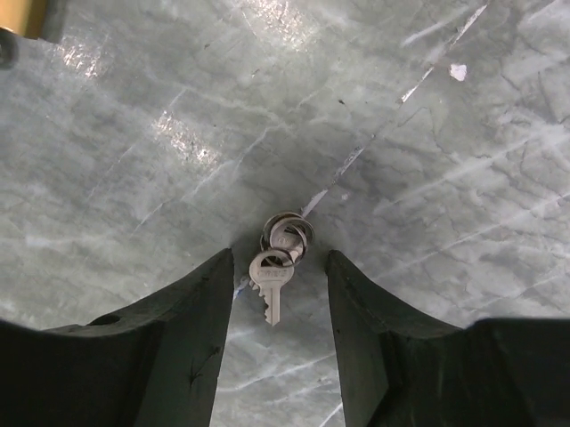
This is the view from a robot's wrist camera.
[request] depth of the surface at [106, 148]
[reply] Roughly 13.8 cm.
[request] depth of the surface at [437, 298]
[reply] Roughly 15.7 cm.
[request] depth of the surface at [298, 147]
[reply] Roughly 13.6 cm.
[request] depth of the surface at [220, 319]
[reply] Roughly 11.9 cm.
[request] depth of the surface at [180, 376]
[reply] Roughly 7.9 cm.
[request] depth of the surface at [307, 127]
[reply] Roughly 13.4 cm.
